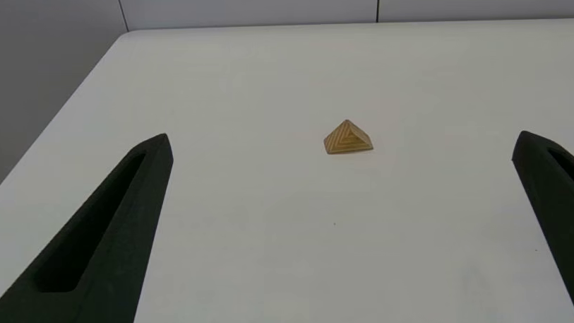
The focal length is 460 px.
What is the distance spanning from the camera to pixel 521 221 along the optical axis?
373mm

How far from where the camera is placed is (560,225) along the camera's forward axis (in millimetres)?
99

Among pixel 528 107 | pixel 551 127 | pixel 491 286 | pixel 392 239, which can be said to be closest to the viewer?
pixel 491 286

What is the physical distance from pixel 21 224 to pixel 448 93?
1.523 ft

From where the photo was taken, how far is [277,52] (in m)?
0.64

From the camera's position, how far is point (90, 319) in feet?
0.23

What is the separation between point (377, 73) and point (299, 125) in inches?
5.92

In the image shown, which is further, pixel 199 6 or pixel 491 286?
pixel 199 6

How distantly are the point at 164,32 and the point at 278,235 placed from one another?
1.532 ft

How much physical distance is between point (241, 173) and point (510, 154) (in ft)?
0.88

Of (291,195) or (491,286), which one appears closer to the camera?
(491,286)

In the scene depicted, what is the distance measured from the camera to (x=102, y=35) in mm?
754

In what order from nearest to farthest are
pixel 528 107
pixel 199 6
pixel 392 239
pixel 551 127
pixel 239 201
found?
pixel 392 239 < pixel 239 201 < pixel 551 127 < pixel 528 107 < pixel 199 6

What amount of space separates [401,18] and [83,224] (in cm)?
69.9

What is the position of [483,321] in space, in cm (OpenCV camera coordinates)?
(13.6, 11.1, 30.6)

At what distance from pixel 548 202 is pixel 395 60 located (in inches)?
20.88

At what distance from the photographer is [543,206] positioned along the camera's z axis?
0.11 meters

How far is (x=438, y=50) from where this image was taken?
24.52 inches

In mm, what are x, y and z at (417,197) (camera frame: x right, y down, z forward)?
(118, 32, 404)

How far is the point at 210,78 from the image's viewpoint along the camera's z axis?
0.60 metres

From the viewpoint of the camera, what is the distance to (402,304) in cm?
32.2

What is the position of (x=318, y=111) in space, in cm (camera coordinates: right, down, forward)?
(3.7, -5.7, 52.1)

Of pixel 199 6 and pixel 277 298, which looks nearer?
pixel 277 298
